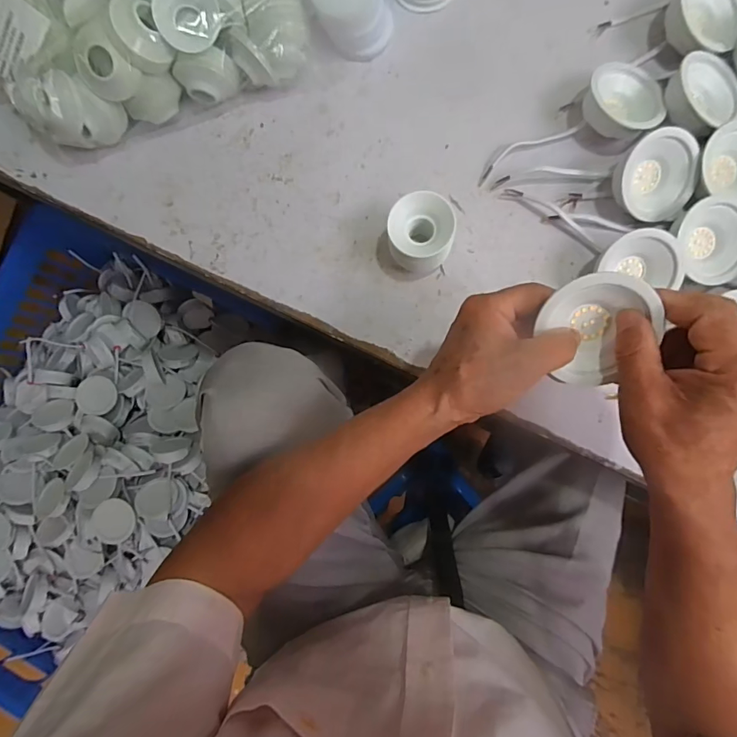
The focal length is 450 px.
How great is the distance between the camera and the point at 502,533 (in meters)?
0.52

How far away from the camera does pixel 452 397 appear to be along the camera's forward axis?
0.918 feet

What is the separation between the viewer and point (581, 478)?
519mm

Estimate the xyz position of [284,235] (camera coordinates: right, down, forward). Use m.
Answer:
(-0.084, -0.133, 0.454)

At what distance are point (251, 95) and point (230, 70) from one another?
39mm

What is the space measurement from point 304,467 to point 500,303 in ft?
0.55

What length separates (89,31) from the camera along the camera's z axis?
40.0 cm

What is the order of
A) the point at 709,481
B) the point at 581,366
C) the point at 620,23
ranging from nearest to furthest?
1. the point at 709,481
2. the point at 581,366
3. the point at 620,23

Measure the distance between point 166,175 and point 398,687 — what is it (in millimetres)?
504

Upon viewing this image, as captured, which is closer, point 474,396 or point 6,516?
point 474,396

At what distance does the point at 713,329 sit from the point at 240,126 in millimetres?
449

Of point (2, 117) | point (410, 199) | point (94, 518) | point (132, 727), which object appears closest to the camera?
point (132, 727)

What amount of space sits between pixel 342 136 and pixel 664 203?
0.30 metres

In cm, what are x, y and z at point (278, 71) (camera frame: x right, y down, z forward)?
(-8.6, -28.2, 43.6)

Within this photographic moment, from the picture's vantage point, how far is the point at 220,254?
45.6 centimetres

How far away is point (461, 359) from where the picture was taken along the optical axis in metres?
0.28

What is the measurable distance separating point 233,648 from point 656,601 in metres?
0.28

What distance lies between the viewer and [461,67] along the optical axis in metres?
0.45

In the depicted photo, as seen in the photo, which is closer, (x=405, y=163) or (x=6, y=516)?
(x=405, y=163)

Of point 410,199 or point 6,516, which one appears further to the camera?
point 6,516

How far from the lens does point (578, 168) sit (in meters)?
0.43

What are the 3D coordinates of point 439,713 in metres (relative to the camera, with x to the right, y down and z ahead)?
(0.042, 0.206, 0.263)

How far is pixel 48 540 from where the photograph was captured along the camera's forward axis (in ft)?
2.64
